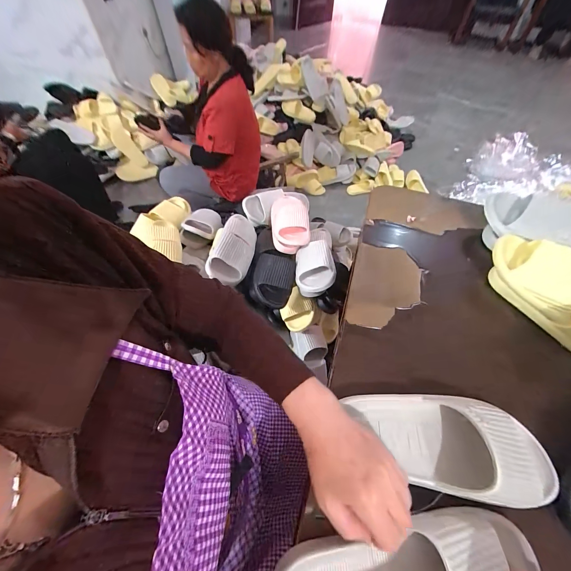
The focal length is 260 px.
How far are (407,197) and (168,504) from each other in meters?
0.660

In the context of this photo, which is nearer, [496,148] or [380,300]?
[380,300]

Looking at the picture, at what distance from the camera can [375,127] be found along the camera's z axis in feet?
6.310

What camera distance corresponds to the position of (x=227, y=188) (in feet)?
4.625

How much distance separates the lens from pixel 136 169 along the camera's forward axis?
174.3 cm

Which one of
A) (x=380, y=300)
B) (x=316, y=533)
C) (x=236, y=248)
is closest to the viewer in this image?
(x=316, y=533)

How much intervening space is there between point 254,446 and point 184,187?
4.429ft

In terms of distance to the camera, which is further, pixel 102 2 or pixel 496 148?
pixel 496 148

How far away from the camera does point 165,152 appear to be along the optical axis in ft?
5.573

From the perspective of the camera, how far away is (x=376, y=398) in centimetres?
33.7

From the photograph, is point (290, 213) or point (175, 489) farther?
point (290, 213)

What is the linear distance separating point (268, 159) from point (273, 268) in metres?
1.265

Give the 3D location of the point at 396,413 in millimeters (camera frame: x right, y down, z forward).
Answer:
(140, 162, 329)

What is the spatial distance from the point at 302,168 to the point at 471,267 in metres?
1.502

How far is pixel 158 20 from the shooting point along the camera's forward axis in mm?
1853

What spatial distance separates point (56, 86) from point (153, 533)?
7.885 feet

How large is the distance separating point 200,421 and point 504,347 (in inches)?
18.00

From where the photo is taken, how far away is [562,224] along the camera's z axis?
0.443 metres

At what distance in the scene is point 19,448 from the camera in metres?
0.121

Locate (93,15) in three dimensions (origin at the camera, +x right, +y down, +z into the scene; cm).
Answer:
(-117.0, -164.2, 158.8)

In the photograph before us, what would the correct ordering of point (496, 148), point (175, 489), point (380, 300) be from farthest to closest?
point (496, 148)
point (380, 300)
point (175, 489)

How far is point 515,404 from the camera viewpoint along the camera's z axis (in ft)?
1.191

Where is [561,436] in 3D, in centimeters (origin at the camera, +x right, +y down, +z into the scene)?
(35.1, 19.1, 33.1)
